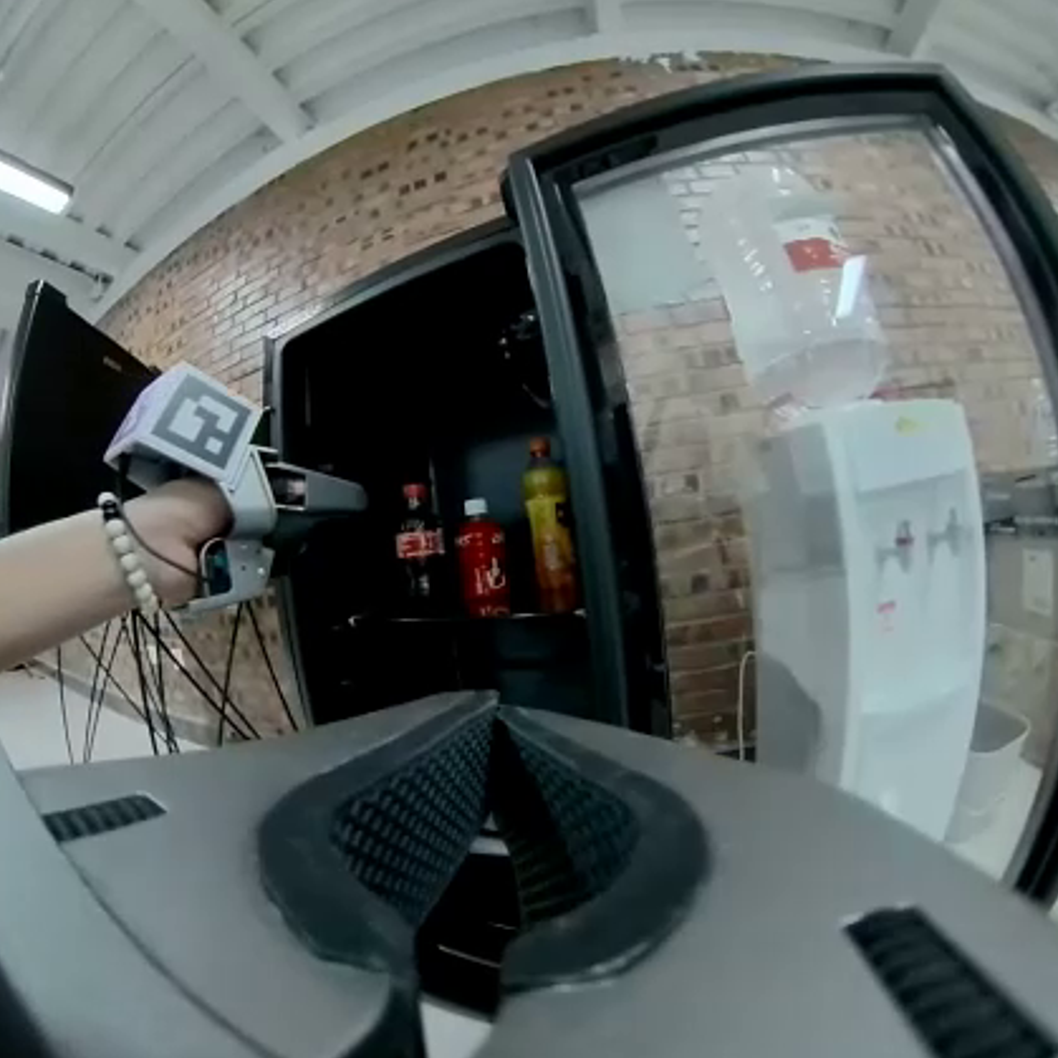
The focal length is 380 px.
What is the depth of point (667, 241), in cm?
22.6
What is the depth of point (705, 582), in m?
0.839
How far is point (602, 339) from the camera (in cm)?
23.3
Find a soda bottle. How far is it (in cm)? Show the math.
Pixel: (486, 587)
Opposite edges: (475, 498), (487, 614)
Size in pixels = sqrt((487 - 475)^2 + (614 - 498)^2) = 117 px
Actual size ≈ 16.0 cm
Distance = focal length * actual size / size in pixels = 380 * 16.0 / 117 = 52.0 cm
